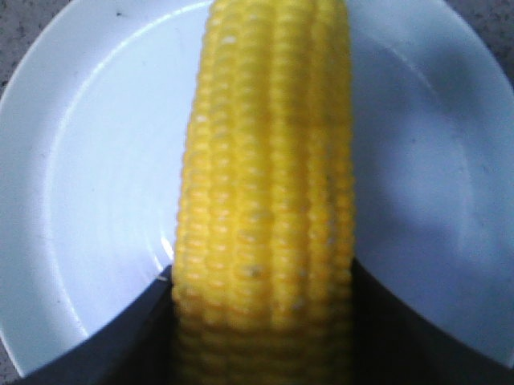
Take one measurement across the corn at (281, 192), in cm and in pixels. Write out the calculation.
Physical size ≈ 4.3 cm
Opposite edges: (182, 190), (353, 194)
Apparent size = √((353 − 182)² + (194 − 190)²) = 171 px
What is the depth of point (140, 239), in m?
0.15
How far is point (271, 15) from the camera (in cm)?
9.9
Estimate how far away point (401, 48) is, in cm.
12.8
